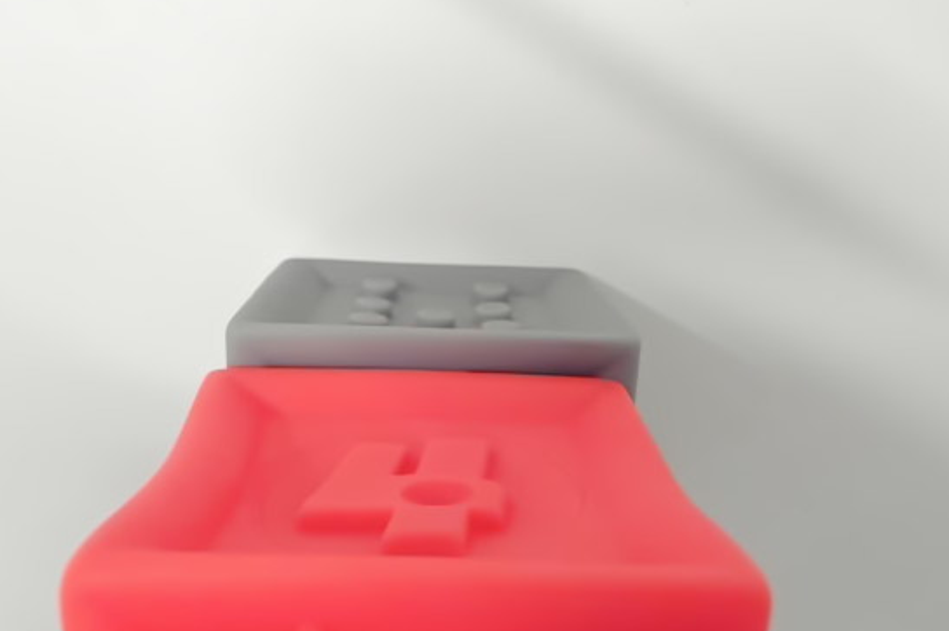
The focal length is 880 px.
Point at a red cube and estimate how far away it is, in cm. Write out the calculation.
Pixel: (379, 583)
Edge pixels: (65, 582), (763, 582)
Size in the image = 763 − 65 = 698 px
Real size ≈ 5.4 cm
Depth = focal length × real size ÷ size in the image = 880 × 5.4 ÷ 698 = 6.8 cm
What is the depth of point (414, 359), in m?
0.11
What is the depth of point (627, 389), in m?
0.11
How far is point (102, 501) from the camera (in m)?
0.17
